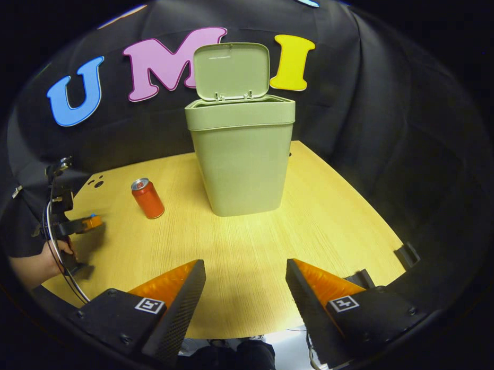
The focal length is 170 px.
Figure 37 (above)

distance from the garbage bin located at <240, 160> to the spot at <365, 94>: 0.70 m
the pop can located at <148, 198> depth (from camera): 0.38 m
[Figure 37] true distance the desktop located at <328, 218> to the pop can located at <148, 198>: 0.45 m
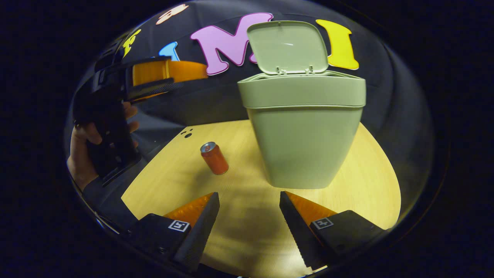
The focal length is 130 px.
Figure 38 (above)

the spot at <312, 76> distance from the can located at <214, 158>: 0.33 m
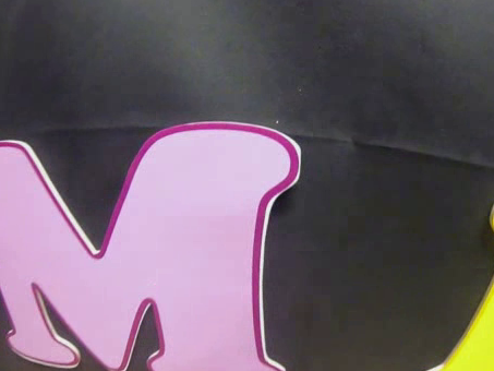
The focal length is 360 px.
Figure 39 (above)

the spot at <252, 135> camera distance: 0.25 m
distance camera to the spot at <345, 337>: 0.29 m
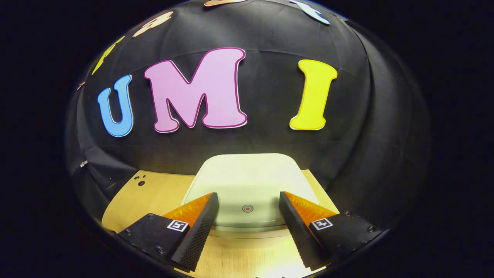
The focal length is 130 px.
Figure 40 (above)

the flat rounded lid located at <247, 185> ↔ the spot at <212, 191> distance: 0.06 m
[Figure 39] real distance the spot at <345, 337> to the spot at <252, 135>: 0.22 m
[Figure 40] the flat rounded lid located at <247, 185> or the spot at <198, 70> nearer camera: the flat rounded lid located at <247, 185>
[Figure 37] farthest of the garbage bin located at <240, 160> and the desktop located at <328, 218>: the desktop
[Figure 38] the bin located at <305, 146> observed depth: 0.19 m
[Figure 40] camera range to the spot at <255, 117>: 0.40 m
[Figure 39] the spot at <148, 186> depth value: 0.27 m
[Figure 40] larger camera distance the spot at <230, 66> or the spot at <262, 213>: the spot at <230, 66>
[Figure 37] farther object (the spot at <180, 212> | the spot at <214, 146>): the spot at <180, 212>
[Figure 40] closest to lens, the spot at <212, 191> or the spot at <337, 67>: the spot at <212, 191>
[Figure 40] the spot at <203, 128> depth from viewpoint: 0.41 m
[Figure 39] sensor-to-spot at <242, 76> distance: 0.25 m
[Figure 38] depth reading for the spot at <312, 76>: 0.11 m
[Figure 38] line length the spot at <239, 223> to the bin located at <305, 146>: 0.25 m
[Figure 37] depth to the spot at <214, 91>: 0.38 m
